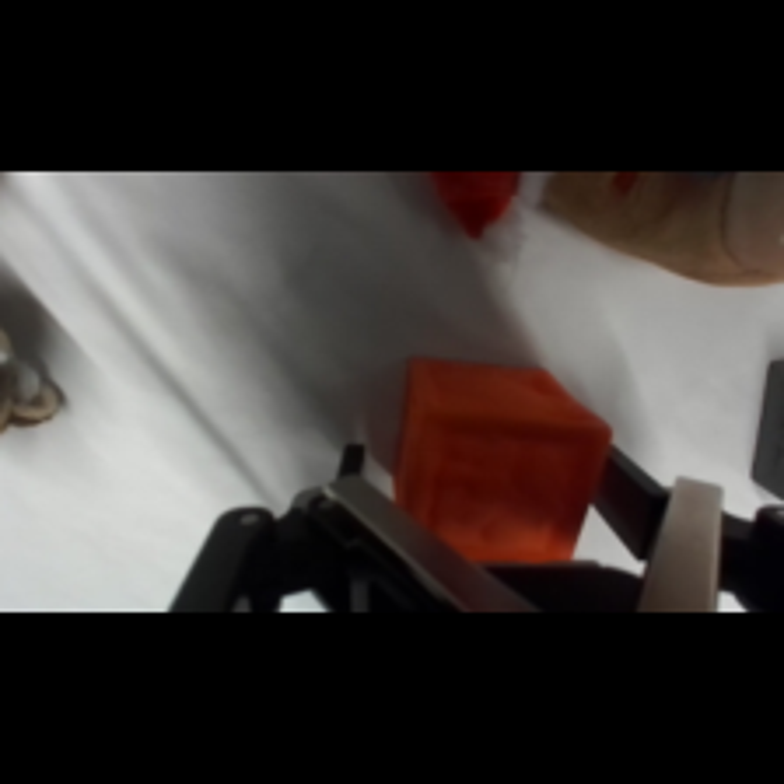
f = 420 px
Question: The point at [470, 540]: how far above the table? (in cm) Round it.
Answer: roughly 5 cm

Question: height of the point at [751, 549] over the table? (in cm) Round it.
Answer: roughly 8 cm

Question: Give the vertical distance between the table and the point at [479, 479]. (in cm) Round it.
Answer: roughly 5 cm

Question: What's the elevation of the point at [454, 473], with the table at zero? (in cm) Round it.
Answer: roughly 5 cm

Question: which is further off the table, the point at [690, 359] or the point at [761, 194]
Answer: the point at [761, 194]

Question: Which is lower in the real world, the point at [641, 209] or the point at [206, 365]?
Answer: the point at [206, 365]

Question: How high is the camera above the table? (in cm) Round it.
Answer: roughly 16 cm

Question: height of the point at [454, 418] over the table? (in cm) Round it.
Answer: roughly 5 cm

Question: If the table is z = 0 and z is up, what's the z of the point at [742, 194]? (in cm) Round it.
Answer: roughly 7 cm

